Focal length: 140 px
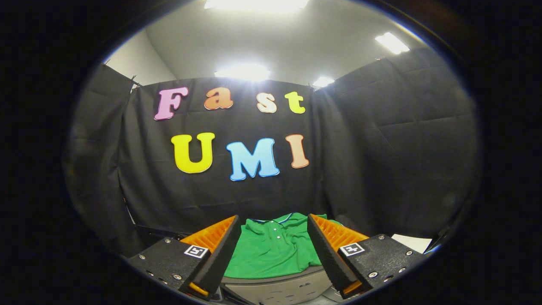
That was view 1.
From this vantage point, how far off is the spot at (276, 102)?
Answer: 1.145 m.
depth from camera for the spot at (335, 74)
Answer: 2.233 m.
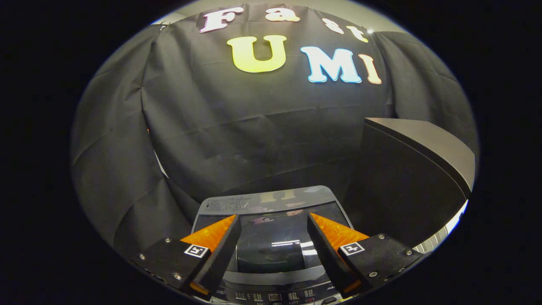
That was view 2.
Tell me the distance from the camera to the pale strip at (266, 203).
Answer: 0.319 m.
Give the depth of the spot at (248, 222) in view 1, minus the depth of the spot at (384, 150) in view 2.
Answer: 0.199 m.
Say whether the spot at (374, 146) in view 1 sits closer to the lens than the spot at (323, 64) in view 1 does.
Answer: Yes.
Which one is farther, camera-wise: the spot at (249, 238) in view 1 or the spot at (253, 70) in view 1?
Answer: The spot at (253, 70) in view 1.
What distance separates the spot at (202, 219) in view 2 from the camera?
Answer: 0.296 m.
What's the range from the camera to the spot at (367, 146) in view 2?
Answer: 0.274 m.
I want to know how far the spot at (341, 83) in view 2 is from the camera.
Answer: 0.652 m.
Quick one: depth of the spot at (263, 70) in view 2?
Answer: 0.598 m.
